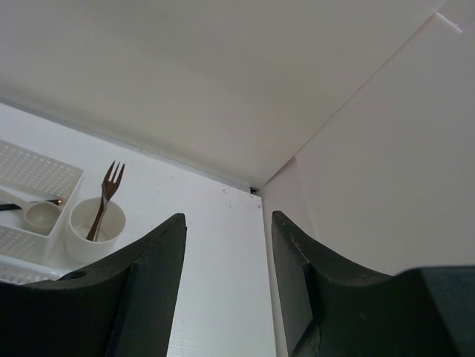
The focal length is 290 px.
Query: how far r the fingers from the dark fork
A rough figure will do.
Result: 34 cm
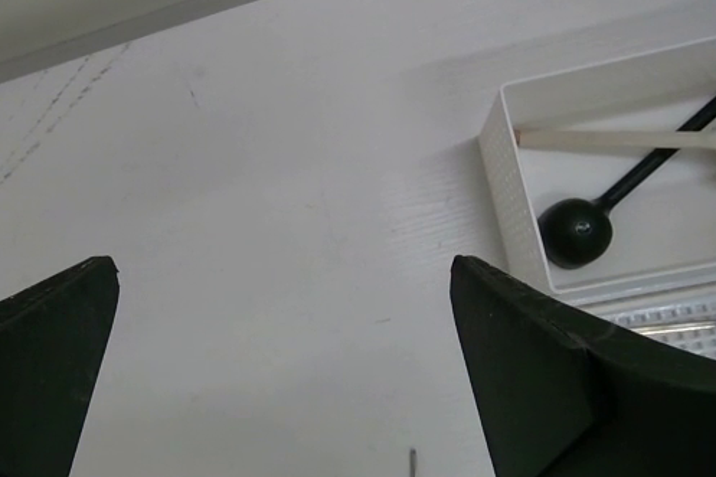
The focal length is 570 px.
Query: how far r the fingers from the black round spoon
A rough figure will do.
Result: 28 cm
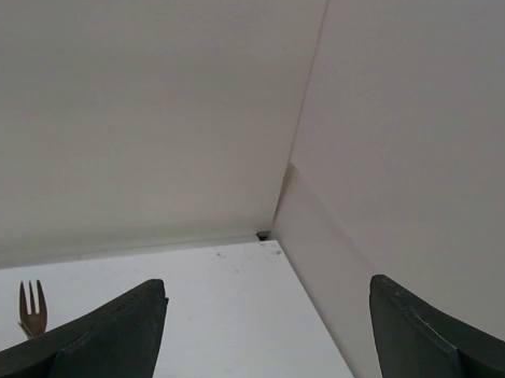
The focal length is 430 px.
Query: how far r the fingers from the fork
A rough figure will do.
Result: 36 cm
